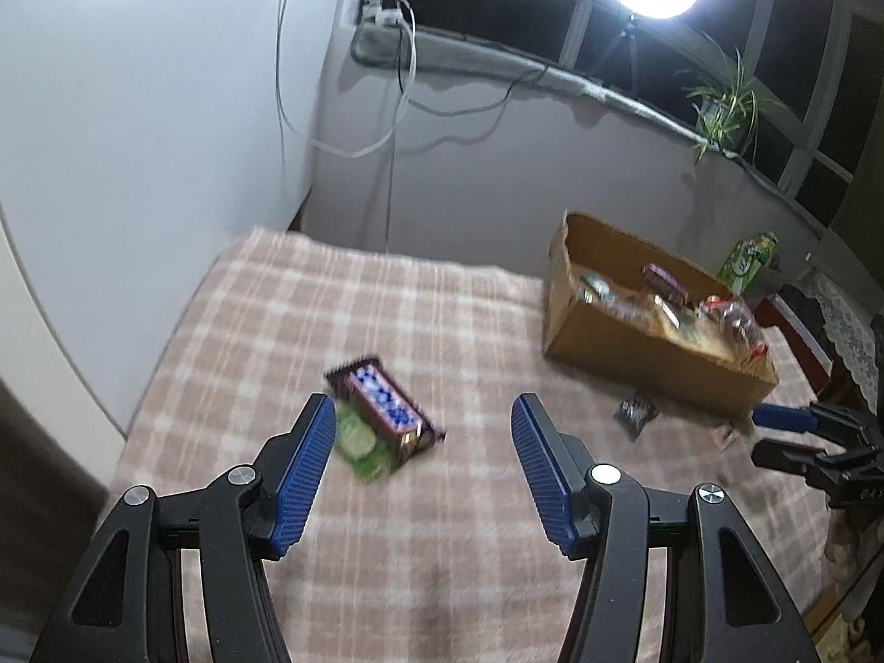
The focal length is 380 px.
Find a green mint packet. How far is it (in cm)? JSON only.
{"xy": [367, 454], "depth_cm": 20.2}
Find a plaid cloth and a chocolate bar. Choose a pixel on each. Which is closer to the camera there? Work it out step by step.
Plaid cloth: at (425, 578), depth ≈ 15.6 cm
Chocolate bar: at (364, 384), depth ≈ 22.4 cm
Depths: 15.6 < 22.4
Closer: plaid cloth
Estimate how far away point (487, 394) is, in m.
0.26
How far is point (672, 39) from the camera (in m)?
1.03
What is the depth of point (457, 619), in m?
0.14
